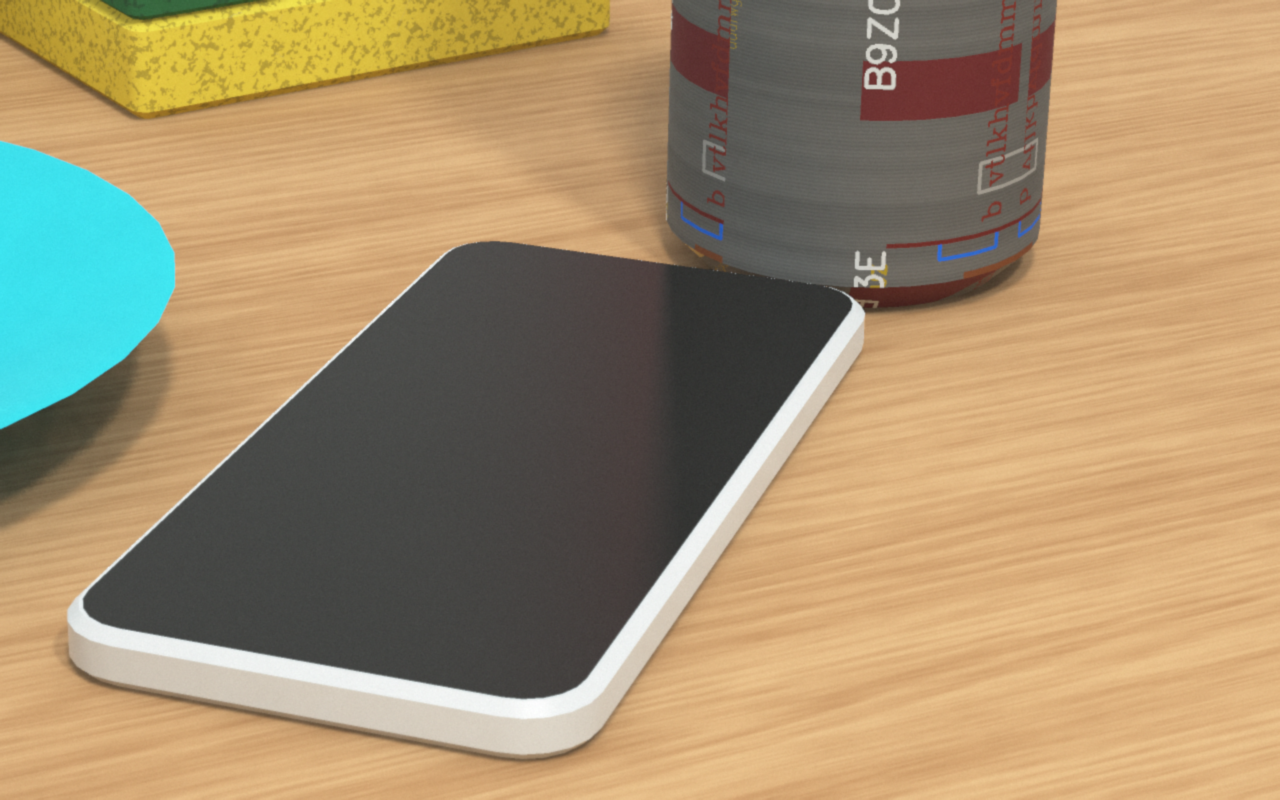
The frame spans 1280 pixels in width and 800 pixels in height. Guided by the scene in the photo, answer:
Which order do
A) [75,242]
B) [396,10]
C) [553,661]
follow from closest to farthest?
[553,661] → [75,242] → [396,10]

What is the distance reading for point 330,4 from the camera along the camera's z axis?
630 mm

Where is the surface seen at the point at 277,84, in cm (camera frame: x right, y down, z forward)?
(-6.9, -6.0, 63.0)

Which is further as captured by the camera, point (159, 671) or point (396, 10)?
point (396, 10)

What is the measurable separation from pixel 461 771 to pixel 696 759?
0.095ft

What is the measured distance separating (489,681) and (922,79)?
156 millimetres

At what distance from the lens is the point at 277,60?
62.8 cm

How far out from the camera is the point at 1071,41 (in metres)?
0.676

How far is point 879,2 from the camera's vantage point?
51.3cm

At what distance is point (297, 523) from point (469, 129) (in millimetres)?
187

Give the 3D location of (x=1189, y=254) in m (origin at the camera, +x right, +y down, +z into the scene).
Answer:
(0.094, -0.025, 0.566)

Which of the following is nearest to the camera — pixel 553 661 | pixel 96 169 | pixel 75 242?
pixel 553 661

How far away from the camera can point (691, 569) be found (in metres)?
0.439

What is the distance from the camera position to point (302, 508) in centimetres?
44.8

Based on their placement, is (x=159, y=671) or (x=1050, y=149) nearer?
(x=159, y=671)

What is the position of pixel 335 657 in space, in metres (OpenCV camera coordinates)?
(-0.038, 0.032, 0.409)

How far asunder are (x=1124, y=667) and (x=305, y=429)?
122 millimetres

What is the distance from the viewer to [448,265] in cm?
53.1

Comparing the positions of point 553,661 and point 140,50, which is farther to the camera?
point 140,50

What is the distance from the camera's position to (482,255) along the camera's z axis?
535mm

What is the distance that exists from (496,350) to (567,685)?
105 millimetres

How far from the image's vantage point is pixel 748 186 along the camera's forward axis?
0.532m

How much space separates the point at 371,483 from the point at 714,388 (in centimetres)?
6.0
